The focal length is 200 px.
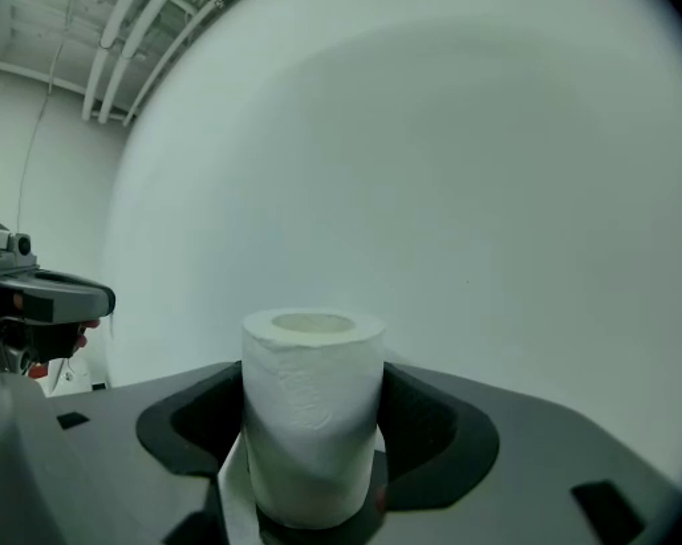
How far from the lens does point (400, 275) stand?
0.396 feet

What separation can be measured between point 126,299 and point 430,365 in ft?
2.328

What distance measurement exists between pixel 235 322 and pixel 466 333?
0.185 metres

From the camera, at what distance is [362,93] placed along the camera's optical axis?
135 mm

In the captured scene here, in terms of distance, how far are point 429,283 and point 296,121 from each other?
0.182 meters

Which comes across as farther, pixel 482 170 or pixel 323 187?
pixel 323 187

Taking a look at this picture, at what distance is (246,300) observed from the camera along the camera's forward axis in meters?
0.169

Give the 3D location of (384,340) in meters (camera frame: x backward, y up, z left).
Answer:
(-0.123, -0.042, -0.028)

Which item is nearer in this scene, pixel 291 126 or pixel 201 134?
pixel 291 126

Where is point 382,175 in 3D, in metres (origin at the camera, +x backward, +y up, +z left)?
(-0.127, 0.065, -0.029)

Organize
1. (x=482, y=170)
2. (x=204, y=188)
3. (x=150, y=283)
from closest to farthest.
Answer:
(x=482, y=170), (x=204, y=188), (x=150, y=283)

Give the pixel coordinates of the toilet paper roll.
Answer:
(311, 424)

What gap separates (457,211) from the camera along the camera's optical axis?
0.359ft

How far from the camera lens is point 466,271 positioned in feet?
0.350

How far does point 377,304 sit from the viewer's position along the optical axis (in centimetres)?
12.5

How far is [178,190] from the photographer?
25.4cm

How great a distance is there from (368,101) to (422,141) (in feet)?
0.201

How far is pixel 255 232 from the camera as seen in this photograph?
169mm
